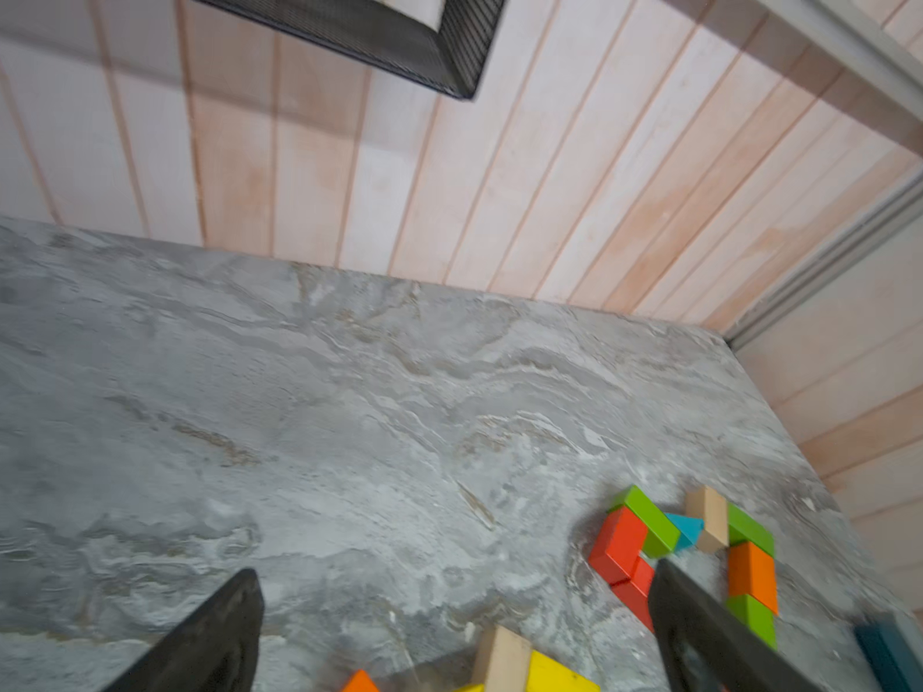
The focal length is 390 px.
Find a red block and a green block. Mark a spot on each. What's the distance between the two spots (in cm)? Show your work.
Red block: pixel (614, 554), depth ≈ 35.1 cm
Green block: pixel (661, 539), depth ≈ 37.9 cm
Offset in the image plane ≈ 5.7 cm
Depth offset = 37.9 - 35.1 = 2.8 cm
Straight-line distance = sqrt(offset in the image plane^2 + depth offset^2) = sqrt(5.7^2 + 2.8^2) = 6.4 cm
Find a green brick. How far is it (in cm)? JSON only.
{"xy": [746, 529], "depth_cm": 42.9}
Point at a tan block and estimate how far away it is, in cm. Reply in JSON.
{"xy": [707, 507], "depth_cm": 42.7}
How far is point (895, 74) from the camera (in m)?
0.41
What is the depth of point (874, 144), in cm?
50.7
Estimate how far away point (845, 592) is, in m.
0.47
